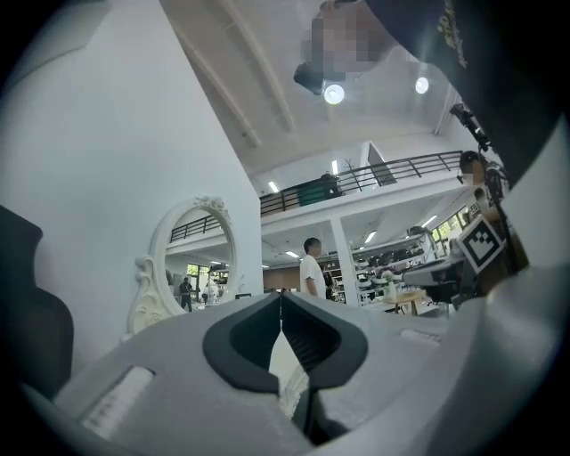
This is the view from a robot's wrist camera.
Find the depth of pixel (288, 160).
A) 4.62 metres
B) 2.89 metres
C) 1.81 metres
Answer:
A
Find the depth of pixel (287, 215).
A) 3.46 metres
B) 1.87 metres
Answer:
A
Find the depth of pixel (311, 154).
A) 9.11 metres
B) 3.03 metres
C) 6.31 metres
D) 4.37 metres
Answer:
D
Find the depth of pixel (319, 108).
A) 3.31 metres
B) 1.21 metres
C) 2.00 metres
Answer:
A
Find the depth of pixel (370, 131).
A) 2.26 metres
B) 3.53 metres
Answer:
B
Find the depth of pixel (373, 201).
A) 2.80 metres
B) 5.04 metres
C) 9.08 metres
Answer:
A
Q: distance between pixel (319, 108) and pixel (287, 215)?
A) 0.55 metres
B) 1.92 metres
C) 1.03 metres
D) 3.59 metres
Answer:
D
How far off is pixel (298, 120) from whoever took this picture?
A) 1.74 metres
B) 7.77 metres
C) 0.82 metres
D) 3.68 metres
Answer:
D
